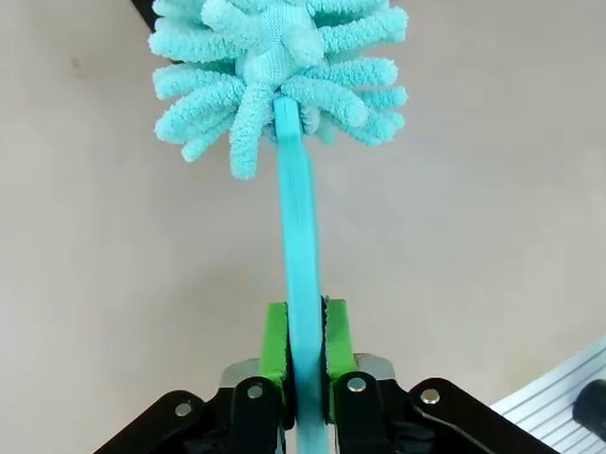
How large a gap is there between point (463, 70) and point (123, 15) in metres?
0.295

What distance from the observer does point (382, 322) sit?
372 mm

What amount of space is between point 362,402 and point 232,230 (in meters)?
0.264

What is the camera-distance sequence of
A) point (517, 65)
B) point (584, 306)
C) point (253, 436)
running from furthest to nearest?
point (584, 306), point (517, 65), point (253, 436)

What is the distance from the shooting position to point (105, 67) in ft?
1.070

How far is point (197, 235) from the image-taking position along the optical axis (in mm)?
349

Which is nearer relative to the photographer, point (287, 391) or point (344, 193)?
point (287, 391)

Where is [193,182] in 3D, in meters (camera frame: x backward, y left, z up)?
(-0.344, 0.086, 0.035)

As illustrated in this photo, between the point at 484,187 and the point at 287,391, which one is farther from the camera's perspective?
the point at 484,187

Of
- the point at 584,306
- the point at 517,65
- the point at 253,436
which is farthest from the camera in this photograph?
the point at 584,306

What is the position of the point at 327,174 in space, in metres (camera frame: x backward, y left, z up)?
(-0.354, -0.019, 0.042)

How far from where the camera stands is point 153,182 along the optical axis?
0.341 m

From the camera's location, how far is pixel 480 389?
0.390 meters

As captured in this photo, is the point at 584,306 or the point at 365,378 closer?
the point at 365,378

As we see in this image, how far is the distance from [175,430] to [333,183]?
0.913 feet

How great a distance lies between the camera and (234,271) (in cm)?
35.5

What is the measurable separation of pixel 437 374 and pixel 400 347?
0.160 ft

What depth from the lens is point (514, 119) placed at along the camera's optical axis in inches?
14.45

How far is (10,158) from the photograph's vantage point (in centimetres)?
32.5

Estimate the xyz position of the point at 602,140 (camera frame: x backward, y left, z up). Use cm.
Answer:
(-38.0, -30.7, 8.5)

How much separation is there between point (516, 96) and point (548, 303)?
0.200 meters

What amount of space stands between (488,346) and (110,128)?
38.5cm

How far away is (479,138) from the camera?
36.5 cm
